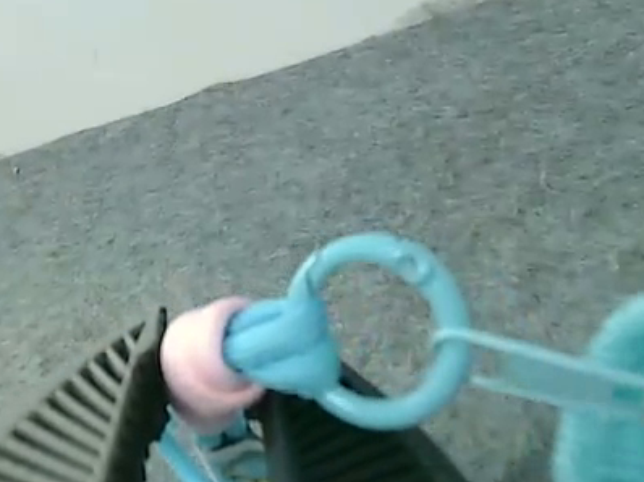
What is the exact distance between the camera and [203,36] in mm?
439

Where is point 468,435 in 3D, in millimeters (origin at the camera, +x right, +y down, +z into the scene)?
(47, 63, 248)

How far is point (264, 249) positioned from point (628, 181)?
0.149 m

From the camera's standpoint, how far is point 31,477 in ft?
0.278

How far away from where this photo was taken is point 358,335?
285 mm

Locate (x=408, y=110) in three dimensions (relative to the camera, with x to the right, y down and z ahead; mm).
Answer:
(42, -64, 362)

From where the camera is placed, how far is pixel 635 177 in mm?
295

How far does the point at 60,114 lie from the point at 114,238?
0.518ft

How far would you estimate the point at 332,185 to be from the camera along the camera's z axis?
34.2cm

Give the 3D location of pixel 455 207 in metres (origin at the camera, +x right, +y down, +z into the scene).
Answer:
(0.055, -0.014, 0.312)

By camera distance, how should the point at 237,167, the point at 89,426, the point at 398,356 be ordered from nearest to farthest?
1. the point at 89,426
2. the point at 398,356
3. the point at 237,167

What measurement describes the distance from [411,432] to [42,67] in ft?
1.390

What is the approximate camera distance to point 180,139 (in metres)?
0.405

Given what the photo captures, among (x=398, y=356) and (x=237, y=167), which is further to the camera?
(x=237, y=167)

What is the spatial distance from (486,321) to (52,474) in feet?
0.694

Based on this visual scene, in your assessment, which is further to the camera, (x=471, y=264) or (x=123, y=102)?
(x=123, y=102)

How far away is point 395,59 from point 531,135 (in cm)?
9.9

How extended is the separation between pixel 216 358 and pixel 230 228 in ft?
0.783

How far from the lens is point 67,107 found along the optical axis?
0.475 meters

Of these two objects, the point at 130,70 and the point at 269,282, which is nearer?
the point at 269,282

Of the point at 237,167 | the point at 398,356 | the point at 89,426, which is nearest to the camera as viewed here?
the point at 89,426

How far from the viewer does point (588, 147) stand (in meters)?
0.312

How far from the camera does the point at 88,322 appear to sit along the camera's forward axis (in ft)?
1.090
